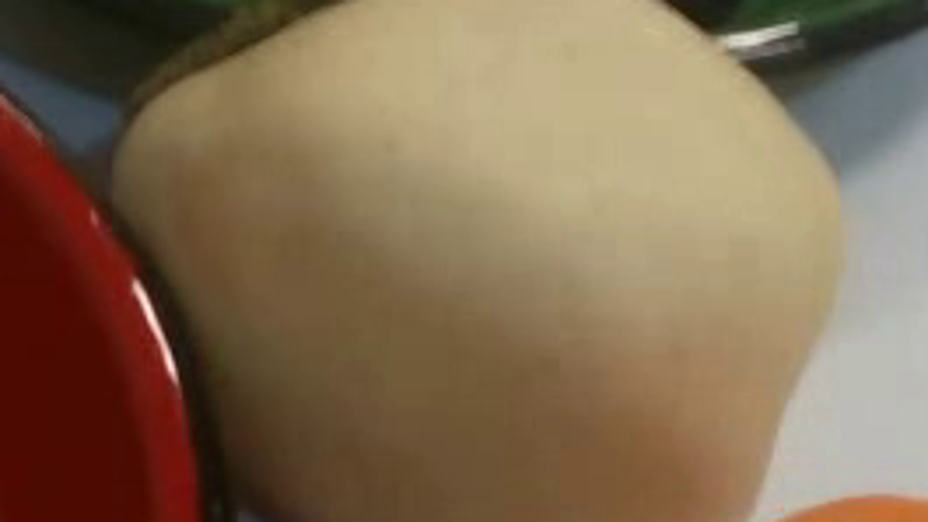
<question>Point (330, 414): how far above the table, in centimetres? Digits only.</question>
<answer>4.0</answer>
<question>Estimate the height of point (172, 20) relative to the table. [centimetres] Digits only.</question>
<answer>2.9</answer>
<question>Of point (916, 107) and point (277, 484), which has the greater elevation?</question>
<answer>point (277, 484)</answer>
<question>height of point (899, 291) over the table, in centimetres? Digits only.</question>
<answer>0.0</answer>
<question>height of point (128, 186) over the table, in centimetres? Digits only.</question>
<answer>4.5</answer>
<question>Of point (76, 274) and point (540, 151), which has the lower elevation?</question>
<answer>point (76, 274)</answer>
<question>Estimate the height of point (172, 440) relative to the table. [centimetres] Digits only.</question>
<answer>4.3</answer>
